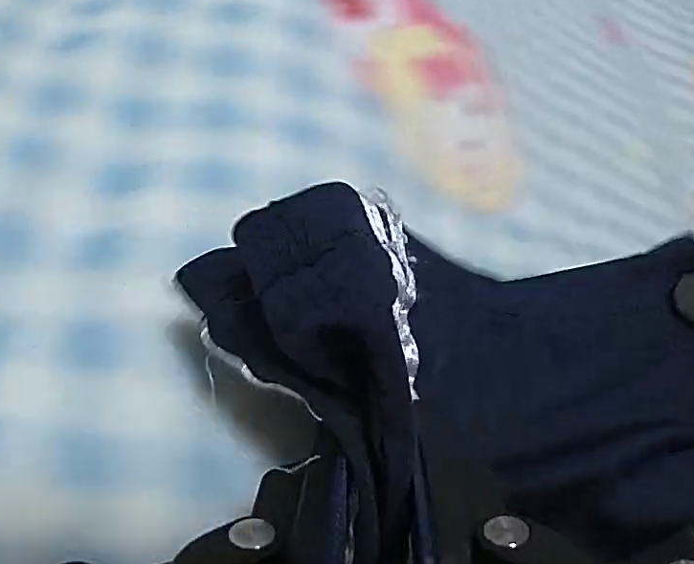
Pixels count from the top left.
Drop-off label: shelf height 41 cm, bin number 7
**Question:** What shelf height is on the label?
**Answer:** The label gives a shelf height of 41 cm.

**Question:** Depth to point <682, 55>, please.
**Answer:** 0.537 m.

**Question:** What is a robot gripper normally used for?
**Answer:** It is used for grasping and holding objects.

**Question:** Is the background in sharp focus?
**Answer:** No, the patterned background is blurry.

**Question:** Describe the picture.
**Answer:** A black gripper holds a bunched-up dark navy garment with white frayed edges above a pale surface with a blue checked pattern.

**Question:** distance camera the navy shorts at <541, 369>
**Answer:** 0.189 m.

